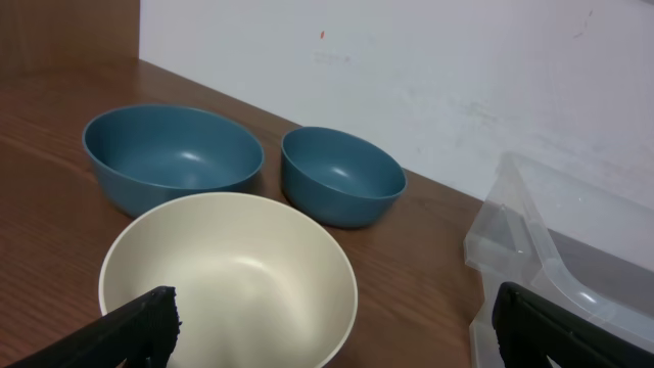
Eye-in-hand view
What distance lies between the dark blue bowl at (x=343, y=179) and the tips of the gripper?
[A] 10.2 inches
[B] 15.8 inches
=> [B]
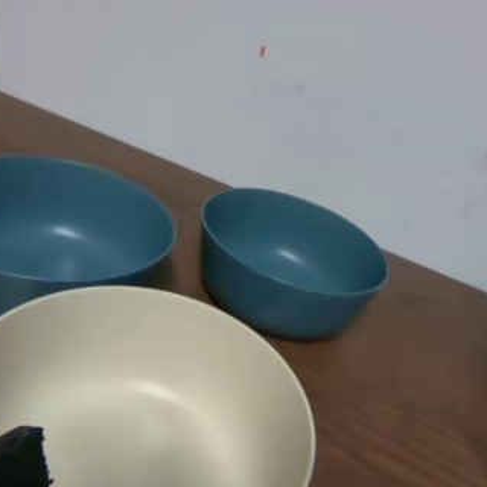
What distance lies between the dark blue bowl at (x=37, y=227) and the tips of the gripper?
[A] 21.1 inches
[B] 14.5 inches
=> [B]
